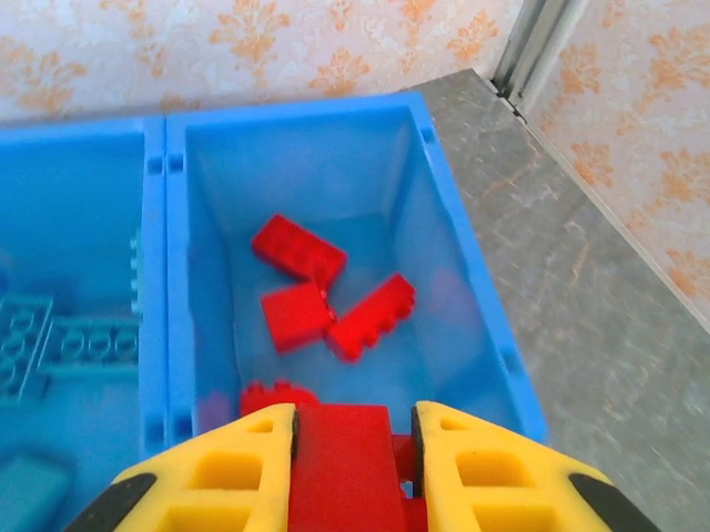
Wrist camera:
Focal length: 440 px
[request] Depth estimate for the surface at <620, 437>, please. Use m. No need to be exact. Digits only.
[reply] 0.29
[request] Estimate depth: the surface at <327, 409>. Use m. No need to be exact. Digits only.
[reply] 0.08
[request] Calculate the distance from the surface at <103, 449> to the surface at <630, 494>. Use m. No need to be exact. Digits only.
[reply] 0.33
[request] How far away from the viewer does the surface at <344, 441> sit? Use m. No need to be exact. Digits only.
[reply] 0.07
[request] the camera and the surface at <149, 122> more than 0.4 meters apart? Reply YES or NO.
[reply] NO
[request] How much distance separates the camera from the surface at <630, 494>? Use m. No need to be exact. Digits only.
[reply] 0.27
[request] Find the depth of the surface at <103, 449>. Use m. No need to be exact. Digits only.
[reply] 0.26
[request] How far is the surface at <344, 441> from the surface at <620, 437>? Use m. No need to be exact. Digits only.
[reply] 0.29
